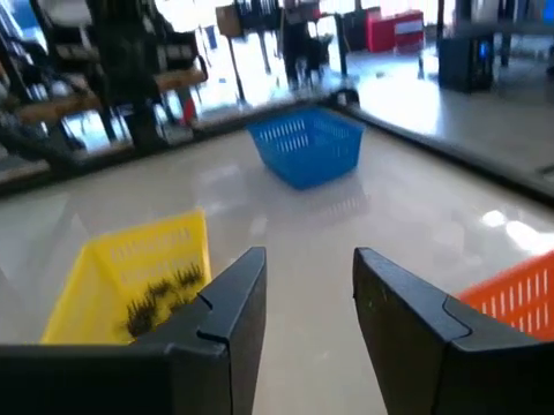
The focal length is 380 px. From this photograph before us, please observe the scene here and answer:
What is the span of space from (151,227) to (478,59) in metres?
3.431

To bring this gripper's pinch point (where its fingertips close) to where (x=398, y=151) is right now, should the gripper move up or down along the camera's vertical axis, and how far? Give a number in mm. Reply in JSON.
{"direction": "up", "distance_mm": 101}

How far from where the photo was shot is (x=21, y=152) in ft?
2.177

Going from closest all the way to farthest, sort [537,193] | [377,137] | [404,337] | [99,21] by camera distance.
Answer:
[404,337] → [537,193] → [99,21] → [377,137]

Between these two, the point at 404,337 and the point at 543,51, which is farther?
the point at 543,51

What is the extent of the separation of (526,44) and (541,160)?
83.75 inches

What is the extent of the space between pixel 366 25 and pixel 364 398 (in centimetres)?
342.4

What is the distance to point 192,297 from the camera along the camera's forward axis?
1.088 ft

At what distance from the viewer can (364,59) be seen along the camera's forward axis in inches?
133.92

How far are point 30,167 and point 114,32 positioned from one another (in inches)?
15.04

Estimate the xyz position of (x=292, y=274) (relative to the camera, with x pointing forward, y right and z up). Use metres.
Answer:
(0.330, 0.014, -0.059)

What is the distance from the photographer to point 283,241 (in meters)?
0.386

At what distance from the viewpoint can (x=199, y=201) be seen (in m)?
0.526

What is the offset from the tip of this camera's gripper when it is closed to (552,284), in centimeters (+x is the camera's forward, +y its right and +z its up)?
(12.2, 16.1, -3.1)

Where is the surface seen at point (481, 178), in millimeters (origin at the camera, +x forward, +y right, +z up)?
(442, 245, 35)

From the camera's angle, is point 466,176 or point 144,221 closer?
point 466,176

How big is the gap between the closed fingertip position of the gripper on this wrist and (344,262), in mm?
234

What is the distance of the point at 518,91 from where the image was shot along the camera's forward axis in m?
2.918

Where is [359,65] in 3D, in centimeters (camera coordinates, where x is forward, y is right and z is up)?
(340.7, 75.7, 130.7)

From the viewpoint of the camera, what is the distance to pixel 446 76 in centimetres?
322.0

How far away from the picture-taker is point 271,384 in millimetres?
237

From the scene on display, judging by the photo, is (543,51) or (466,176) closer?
(466,176)

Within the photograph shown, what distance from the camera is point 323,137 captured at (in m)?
0.580

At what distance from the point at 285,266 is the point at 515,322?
182 millimetres

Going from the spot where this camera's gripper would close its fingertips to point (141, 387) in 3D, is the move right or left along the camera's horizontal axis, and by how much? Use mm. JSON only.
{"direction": "left", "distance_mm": 25}

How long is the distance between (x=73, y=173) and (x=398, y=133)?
601mm

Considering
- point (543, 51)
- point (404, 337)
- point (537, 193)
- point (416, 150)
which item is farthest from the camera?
point (543, 51)
